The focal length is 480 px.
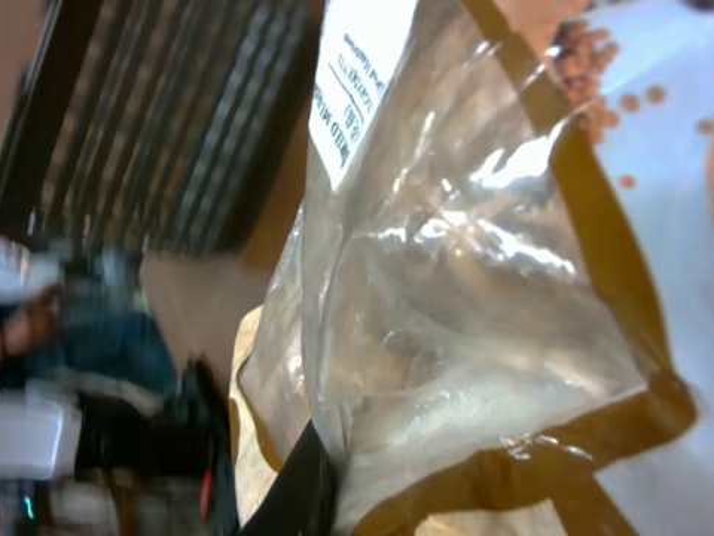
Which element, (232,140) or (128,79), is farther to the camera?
(232,140)

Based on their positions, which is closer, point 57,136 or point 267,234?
point 57,136

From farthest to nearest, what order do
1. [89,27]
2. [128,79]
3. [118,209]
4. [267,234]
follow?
[267,234] > [118,209] > [128,79] > [89,27]

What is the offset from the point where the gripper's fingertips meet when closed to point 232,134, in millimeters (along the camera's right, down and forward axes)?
(-141, -188, 457)

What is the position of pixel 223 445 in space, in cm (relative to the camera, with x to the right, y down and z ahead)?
(-14.8, 19.8, 53.4)

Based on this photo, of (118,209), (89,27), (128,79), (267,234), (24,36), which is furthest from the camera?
(24,36)

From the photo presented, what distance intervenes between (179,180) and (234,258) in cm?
15.3

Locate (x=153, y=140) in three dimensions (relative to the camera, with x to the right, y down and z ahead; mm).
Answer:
(-215, -134, 504)

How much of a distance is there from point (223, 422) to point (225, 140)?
324 millimetres

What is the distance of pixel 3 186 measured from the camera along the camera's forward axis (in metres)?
0.450

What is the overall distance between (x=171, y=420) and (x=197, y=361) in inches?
4.75

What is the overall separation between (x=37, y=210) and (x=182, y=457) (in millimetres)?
302

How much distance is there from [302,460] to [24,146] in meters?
0.497

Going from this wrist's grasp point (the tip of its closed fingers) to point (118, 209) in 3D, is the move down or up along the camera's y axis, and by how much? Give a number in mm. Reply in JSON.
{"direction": "up", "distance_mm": 98}

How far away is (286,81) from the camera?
564mm

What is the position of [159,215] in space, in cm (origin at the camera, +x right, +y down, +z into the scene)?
(-22.5, -6.0, 54.6)

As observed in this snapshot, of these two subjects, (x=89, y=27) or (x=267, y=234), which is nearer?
(x=89, y=27)

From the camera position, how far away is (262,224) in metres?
0.622

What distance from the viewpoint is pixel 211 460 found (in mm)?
542

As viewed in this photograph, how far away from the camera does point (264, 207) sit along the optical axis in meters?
0.628

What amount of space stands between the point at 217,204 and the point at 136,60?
178mm

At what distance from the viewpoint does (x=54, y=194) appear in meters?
0.477

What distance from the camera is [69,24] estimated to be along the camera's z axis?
16.43 inches

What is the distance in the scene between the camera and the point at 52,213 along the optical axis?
485mm

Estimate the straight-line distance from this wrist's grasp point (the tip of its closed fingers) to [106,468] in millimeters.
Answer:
474

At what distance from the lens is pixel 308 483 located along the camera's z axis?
6.7 cm
